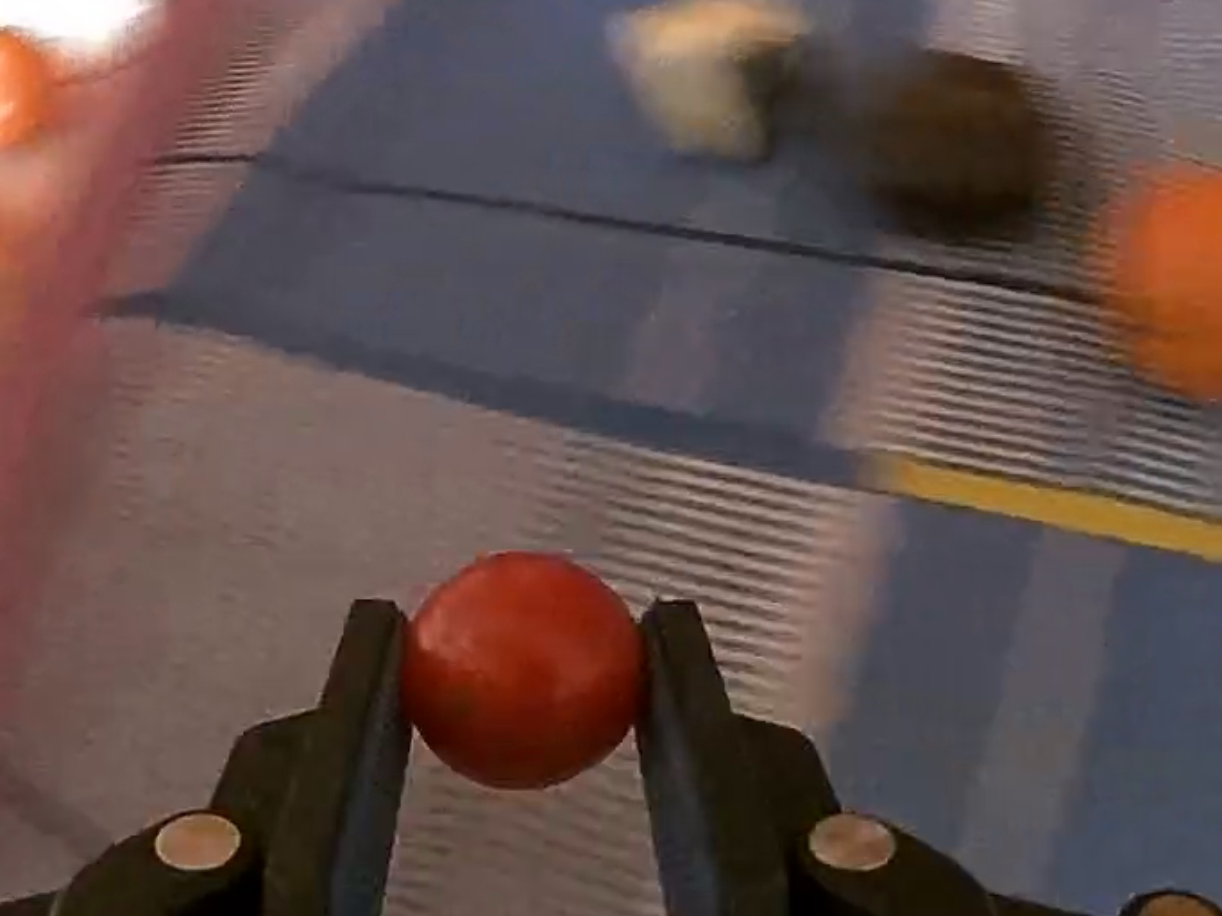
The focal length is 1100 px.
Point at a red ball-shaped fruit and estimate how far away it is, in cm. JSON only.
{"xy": [521, 671], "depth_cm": 10.5}
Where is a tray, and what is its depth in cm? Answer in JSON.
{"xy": [45, 344], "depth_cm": 23.0}
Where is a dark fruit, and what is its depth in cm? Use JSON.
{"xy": [954, 145], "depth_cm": 19.4}
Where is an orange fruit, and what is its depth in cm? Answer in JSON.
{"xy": [1213, 278], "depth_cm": 14.7}
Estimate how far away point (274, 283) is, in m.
0.247
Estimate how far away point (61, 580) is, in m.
0.207
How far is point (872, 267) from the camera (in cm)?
20.7
